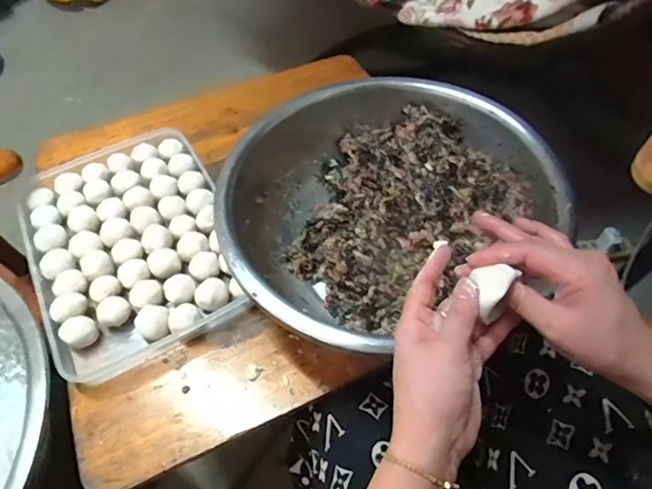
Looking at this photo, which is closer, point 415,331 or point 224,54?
point 415,331

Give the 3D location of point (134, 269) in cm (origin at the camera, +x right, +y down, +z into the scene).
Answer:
(-24.5, 3.1, 61.4)

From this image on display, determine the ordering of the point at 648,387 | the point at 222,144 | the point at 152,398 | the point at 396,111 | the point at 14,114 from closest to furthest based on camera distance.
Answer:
the point at 648,387, the point at 152,398, the point at 396,111, the point at 222,144, the point at 14,114

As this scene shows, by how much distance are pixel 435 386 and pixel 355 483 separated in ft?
0.784

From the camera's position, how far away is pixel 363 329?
547 millimetres

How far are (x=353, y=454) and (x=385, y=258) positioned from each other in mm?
222

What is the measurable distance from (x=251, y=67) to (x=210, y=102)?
1109 mm

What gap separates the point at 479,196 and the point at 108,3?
2.125 m

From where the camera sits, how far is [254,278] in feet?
1.562

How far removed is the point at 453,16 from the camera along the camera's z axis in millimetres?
816

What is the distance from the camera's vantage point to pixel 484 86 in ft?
5.323

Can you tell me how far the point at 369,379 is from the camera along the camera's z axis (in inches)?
21.77

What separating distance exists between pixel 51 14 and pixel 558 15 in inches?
83.14

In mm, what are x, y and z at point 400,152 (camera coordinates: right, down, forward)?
(101, -124, 642)

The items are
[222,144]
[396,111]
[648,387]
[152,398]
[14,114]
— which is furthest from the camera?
[14,114]

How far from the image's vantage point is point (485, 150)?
627 mm

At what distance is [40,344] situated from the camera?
21.64 inches

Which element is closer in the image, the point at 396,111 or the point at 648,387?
the point at 648,387

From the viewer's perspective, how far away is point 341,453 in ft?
1.672

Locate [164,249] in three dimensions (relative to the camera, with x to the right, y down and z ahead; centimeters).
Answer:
(-21.2, 0.7, 63.1)

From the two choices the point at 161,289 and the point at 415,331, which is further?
the point at 161,289

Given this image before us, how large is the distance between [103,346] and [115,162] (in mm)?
289

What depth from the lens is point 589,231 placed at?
43.78 inches
